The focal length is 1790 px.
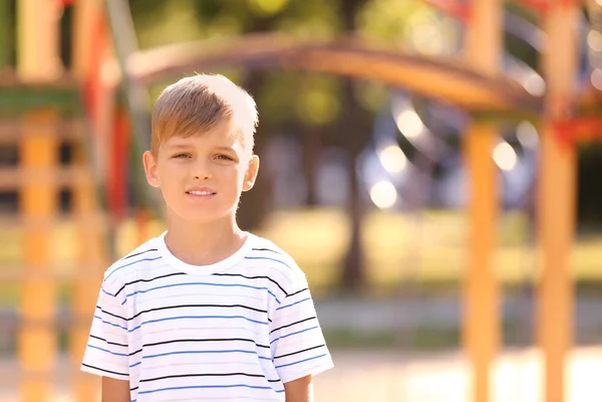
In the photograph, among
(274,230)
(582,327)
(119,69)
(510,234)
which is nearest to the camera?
(119,69)

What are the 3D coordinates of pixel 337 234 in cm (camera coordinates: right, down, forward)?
(79, 72, 3848)

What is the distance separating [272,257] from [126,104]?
4.42 m

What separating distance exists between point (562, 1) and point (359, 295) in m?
12.8

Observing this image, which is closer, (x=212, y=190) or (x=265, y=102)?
(x=212, y=190)

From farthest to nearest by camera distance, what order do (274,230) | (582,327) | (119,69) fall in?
1. (274,230)
2. (582,327)
3. (119,69)

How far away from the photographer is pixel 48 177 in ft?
26.7

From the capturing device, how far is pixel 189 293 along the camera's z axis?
310cm

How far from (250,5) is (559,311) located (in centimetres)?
1203

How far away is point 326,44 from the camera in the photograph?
8.42m

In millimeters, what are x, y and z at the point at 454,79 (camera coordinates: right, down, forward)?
(702, -555, 8221)

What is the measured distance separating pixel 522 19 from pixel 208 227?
737 inches

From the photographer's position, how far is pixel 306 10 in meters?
21.0

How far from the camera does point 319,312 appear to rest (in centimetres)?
1860

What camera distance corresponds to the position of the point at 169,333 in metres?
3.09

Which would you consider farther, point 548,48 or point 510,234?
point 510,234

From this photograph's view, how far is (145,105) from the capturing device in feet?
25.7

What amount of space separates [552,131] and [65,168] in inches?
90.4

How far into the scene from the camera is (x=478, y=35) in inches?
379

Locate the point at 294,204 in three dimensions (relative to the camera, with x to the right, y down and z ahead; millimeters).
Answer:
(-223, 120, 61158)

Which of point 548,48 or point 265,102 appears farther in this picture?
point 265,102

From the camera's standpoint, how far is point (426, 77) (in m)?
8.64

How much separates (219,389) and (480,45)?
6808mm
